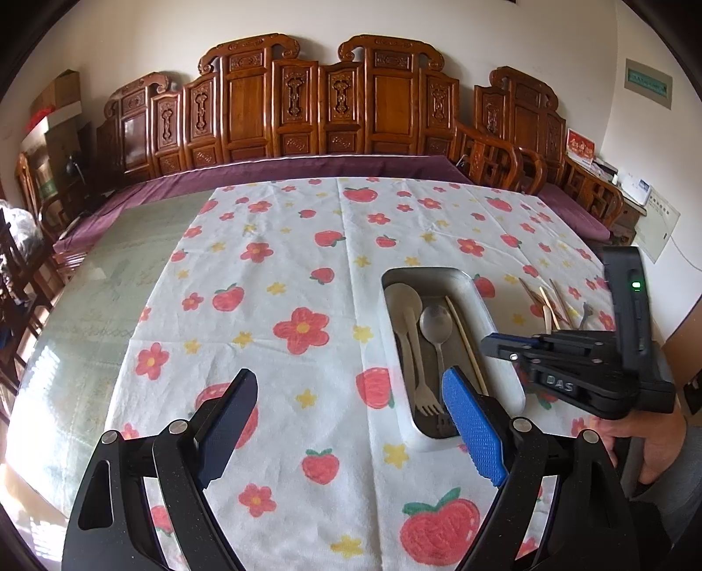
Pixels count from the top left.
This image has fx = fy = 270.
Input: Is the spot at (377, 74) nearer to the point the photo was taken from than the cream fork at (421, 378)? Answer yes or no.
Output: no
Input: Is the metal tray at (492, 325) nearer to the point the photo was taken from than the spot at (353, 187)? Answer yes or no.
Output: yes
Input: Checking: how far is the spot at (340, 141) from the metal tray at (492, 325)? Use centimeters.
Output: approx. 118.4 centimeters
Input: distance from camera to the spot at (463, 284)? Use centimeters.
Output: approx. 33.6 centimeters
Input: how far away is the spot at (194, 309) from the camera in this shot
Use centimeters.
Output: approx. 34.3 centimeters
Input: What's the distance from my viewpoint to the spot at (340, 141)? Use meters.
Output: approx. 1.138 meters
